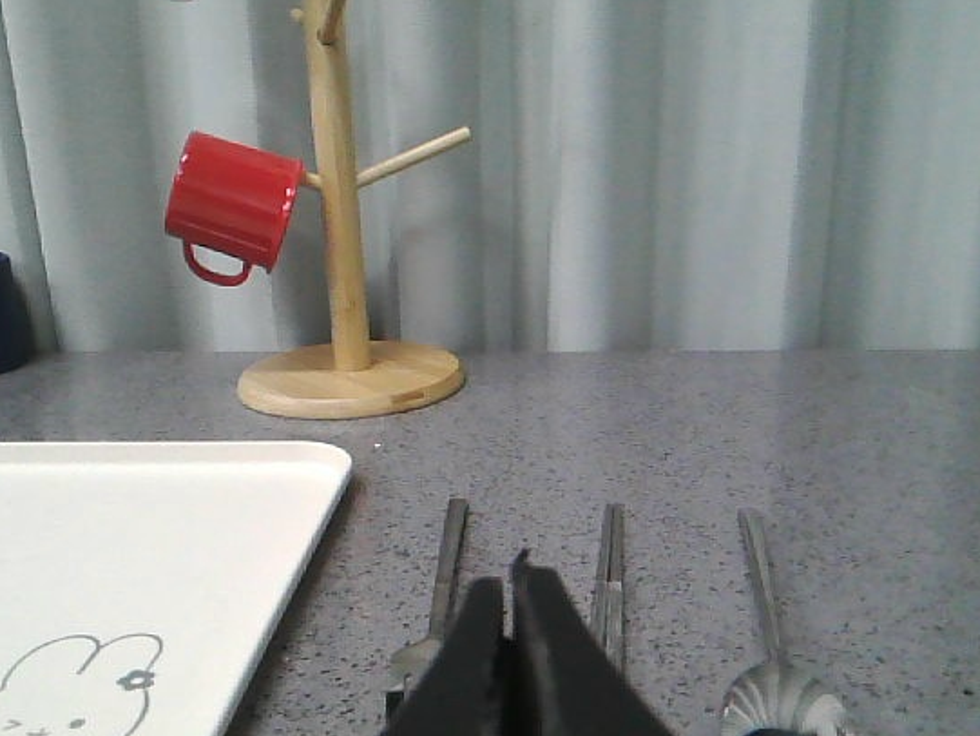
Operator: Suppose a haze effect is added that grows stronger toward the top of the picture; which of the slim shiny metal handle at (750, 524) or the spoon at (787, 733) looks hazier? Format: JSON
Robot: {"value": "the slim shiny metal handle"}
Operator: To stretch a string straight from the camera to one object, which needs the shorter string, the spoon at (787, 733) or the slim shiny metal handle at (750, 524)? Format: JSON
Robot: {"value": "the spoon"}
Operator: Which is nearer to bumping into the top border of the picture: the slim shiny metal handle at (750, 524) or the spoon at (787, 733)? Format: JSON
Robot: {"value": "the slim shiny metal handle"}
Operator: Which side edge of the image, right or left, would the slim shiny metal handle at (750, 524) reach first if pushed sideways along the shortest route out? Format: JSON
Robot: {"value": "right"}
Operator: If depth is the z coordinate along the optical axis, pointing away from the lens, is the depth of the spoon at (787, 733) higher than that of the slim shiny metal handle at (750, 524)? Format: JSON
Robot: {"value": "no"}
